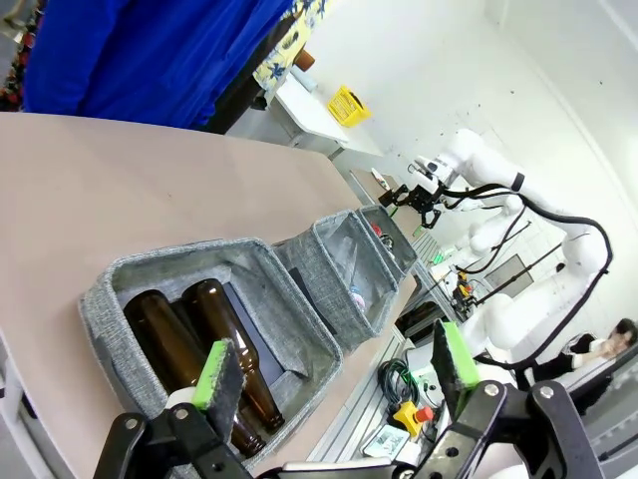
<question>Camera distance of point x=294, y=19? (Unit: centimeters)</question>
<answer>106.1 centimeters.</answer>
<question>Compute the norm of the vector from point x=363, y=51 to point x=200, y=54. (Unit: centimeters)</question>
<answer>215.2 centimeters.</answer>
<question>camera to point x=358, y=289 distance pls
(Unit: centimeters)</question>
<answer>81.5 centimeters.</answer>
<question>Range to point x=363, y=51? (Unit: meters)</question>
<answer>2.352 meters.</answer>
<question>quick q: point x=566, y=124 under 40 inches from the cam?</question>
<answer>No.</answer>
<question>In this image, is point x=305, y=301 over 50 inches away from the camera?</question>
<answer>No.</answer>
